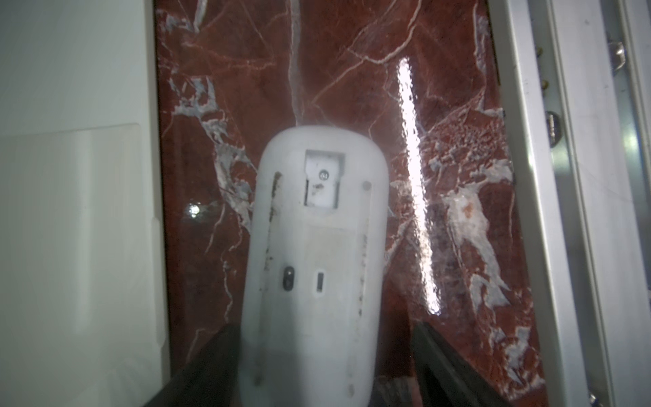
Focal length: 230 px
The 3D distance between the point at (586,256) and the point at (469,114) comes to 0.078 meters.
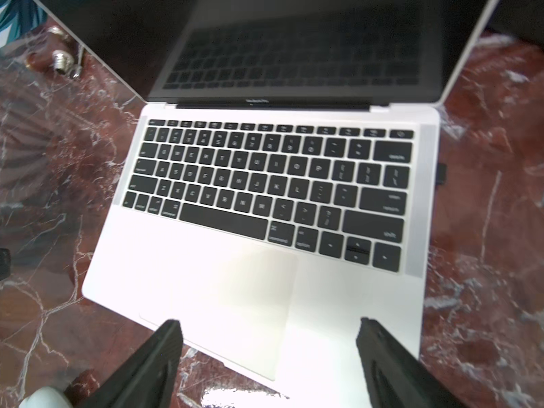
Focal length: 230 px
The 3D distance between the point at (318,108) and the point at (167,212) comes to 0.173 meters.
